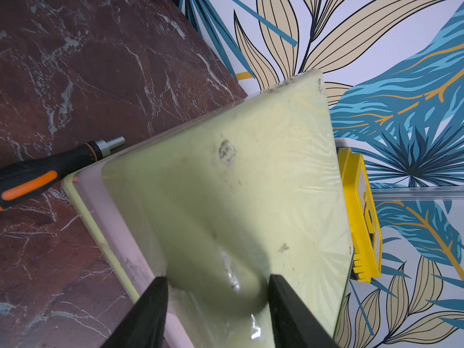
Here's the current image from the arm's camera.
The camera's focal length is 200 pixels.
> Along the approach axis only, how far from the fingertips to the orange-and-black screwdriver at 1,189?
Approximately 8.2 cm.
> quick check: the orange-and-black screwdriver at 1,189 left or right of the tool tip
That's left.
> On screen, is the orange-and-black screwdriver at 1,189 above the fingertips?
Yes.
